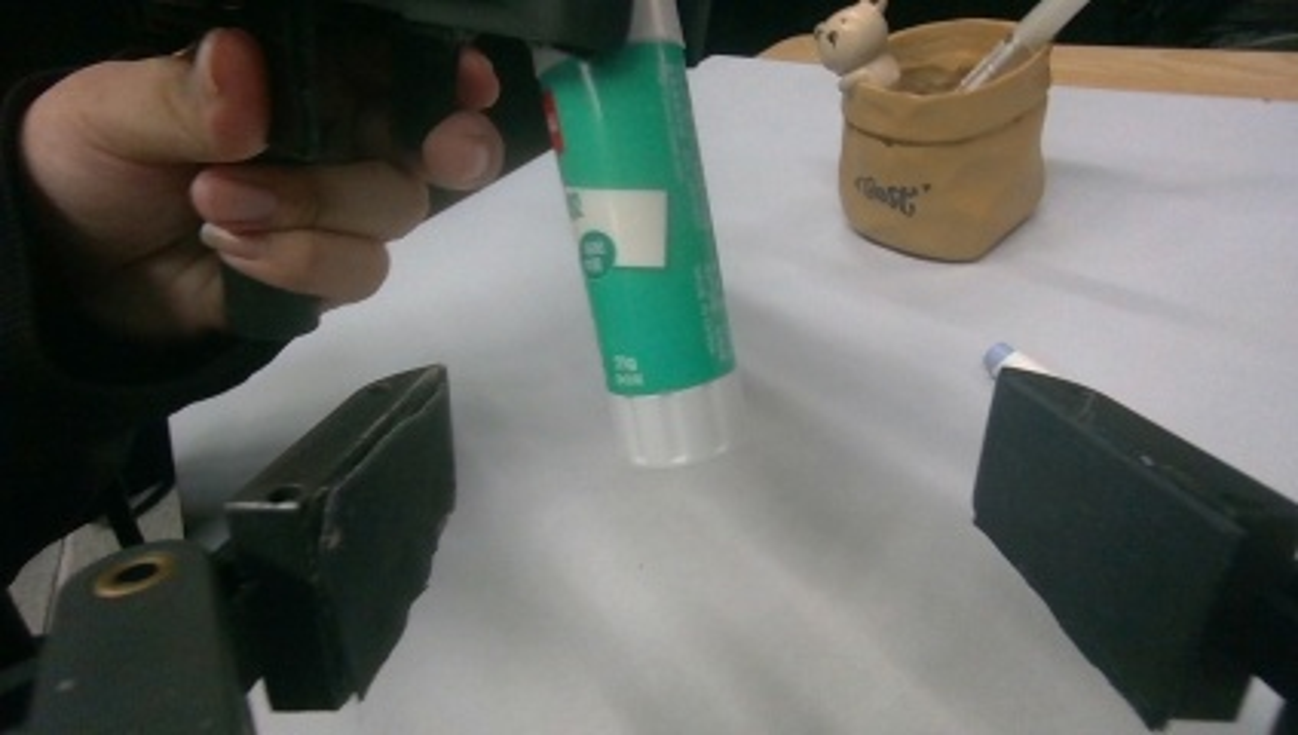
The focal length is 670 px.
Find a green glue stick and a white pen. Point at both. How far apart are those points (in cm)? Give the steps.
Green glue stick: at (619, 114), depth: about 10.6 cm
White pen: at (999, 59), depth: about 25.2 cm
Offset in the image plane: about 15.8 cm
Depth offset = 25.2 - 10.6 = 14.6 cm
Total distance = sqrt(offset in the image plane^2 + depth offset^2) = sqrt(15.8^2 + 14.6^2) = 21.5 cm
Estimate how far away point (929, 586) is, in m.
0.188
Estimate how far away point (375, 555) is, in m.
0.073
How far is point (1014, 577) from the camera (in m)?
0.182
